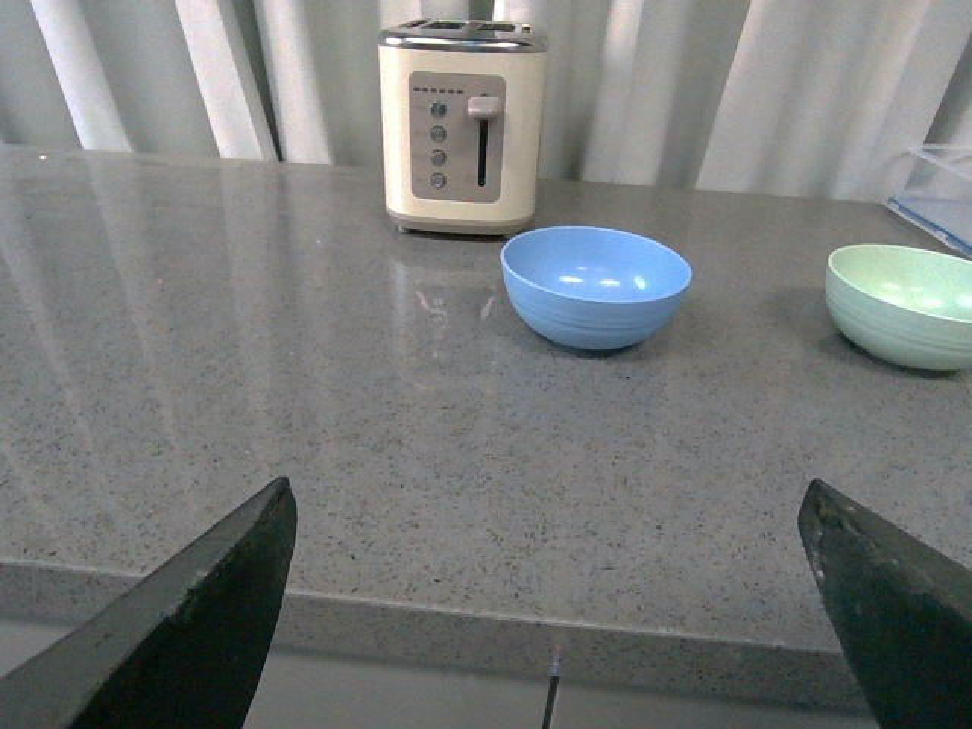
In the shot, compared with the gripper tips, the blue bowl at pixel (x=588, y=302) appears higher.
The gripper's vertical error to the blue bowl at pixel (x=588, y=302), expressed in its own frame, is 8.0 centimetres down.
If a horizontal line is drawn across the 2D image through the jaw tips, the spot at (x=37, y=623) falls below it.
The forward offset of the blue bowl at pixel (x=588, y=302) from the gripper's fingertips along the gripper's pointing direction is 26.9 centimetres.
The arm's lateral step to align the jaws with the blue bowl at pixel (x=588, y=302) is 5.5 centimetres to the right.
